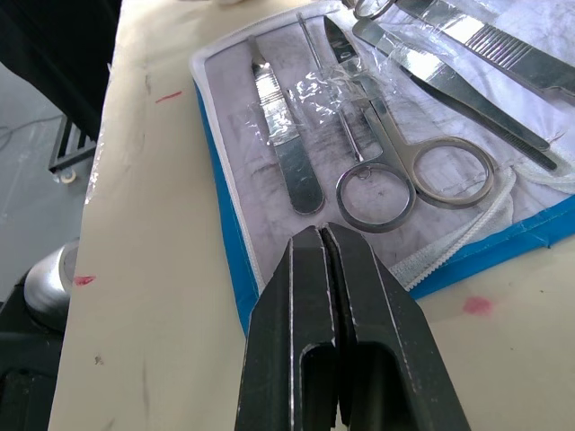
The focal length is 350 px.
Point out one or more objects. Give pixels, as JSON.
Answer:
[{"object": "scissor rings", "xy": [415, 176]}]

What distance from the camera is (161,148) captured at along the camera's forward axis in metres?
0.164

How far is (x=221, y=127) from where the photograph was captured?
0.493 ft

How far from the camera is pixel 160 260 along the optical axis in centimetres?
12.5

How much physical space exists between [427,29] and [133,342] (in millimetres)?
157

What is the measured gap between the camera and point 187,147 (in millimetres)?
155

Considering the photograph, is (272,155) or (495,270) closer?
(495,270)

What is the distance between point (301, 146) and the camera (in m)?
0.125

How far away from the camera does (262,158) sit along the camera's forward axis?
0.426ft

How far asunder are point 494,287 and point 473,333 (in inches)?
0.51

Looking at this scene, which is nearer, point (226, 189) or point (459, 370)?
point (459, 370)

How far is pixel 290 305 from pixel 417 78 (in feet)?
0.335

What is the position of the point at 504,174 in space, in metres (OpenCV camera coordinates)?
(0.061, -0.010, 0.099)

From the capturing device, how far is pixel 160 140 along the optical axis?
0.169m

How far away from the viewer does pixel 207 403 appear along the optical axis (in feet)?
0.309

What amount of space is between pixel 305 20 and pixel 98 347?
0.165m

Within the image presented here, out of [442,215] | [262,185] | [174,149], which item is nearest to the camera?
[442,215]

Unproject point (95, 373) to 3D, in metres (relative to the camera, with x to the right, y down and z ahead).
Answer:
(-0.061, 0.051, 0.109)
